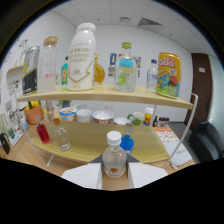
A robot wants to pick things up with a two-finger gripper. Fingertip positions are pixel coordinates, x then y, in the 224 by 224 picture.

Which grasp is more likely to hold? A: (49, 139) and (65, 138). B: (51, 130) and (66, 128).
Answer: B

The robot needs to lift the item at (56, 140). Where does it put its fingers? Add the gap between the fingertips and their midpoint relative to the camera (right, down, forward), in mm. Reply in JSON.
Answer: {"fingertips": [[52, 132], [65, 128]], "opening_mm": 40, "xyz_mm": [-137, 45, 194]}

